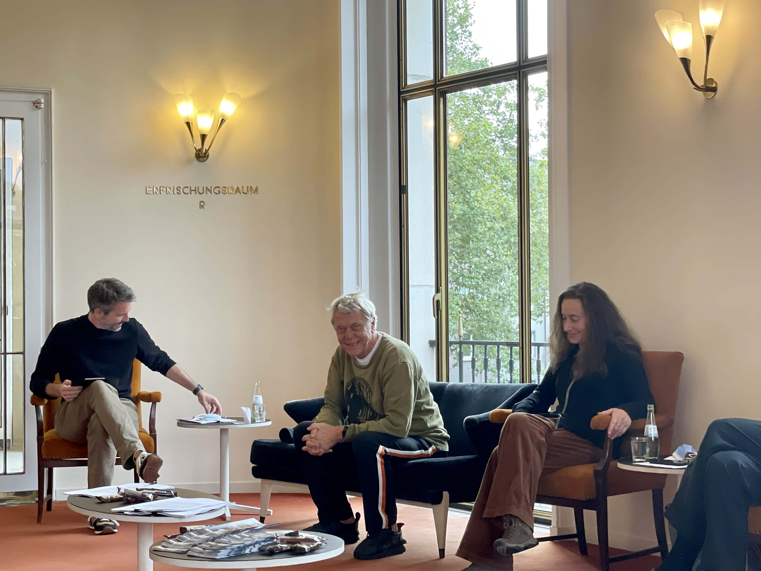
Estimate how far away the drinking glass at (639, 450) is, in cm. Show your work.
Edges: (638, 436), (638, 462)
Actual size ≈ 9.9 cm
Size in the image = 462 − 436 = 26 px
Focal length ≈ 830 px
Depth = focal length × actual size ÷ size in the image = 830 × 9.9 ÷ 26 = 316.0 cm
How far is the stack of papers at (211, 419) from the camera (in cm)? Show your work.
Edges: (183, 420), (234, 419)
Actual size ≈ 28.1 cm
Size in the image = √((234 − 183)² + (420 − 419)²) = 51 px
Depth = focal length × actual size ÷ size in the image = 830 × 28.1 ÷ 51 = 457.3 cm
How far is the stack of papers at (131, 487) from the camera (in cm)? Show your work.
Edges: (65, 491), (174, 490)
Actual size ≈ 39.0 cm
Size in the image = √((174 − 65)² + (491 − 490)²) = 109 px
Depth = focal length × actual size ÷ size in the image = 830 × 39.0 ÷ 109 = 297.0 cm
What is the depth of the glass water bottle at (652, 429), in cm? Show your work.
Edges: (649, 404), (652, 459)
Actual size ≈ 21.1 cm
Size in the image = √((652 − 649)² + (459 − 404)²) = 55 px
Depth = focal length × actual size ÷ size in the image = 830 × 21.1 ÷ 55 = 318.4 cm
